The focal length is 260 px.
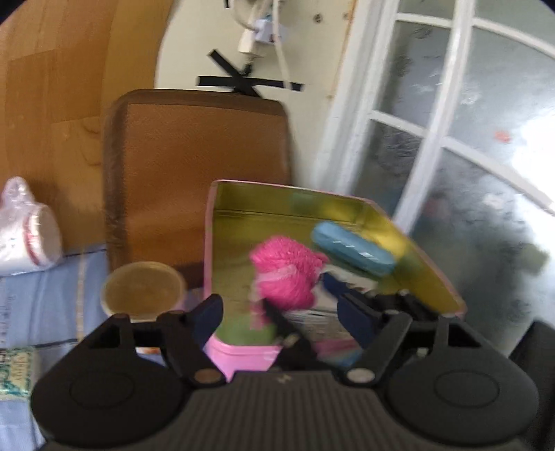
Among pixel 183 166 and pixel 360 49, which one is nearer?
pixel 183 166

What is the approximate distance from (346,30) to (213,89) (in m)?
0.360

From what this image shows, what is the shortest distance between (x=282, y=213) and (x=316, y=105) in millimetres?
283

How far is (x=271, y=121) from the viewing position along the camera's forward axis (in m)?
0.453

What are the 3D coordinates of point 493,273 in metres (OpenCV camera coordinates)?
(0.380, 0.065, 0.351)

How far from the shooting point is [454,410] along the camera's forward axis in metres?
0.036

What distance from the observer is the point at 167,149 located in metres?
0.353

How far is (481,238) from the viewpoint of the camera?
0.366 meters

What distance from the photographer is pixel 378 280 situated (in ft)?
1.223

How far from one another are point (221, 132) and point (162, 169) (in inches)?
4.54

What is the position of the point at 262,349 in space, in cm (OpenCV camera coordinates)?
(-1.6, 8.1, 17.5)

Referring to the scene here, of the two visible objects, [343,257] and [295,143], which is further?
[295,143]

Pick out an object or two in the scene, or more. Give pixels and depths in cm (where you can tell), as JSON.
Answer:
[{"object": "pink knitted soft toy", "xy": [284, 278]}, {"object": "green packet", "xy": [14, 368]}, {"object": "blue case", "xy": [350, 248], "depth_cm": 38.7}, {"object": "round tin can", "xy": [142, 290], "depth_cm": 21.2}, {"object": "blue cloth", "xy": [45, 302]}, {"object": "window", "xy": [451, 139]}]

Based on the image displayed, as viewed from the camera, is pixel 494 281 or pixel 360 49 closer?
pixel 494 281

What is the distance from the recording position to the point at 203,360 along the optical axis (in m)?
0.062

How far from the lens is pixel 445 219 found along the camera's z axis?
424 millimetres

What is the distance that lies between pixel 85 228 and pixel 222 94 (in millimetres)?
322

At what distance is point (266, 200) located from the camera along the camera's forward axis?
43.3 centimetres
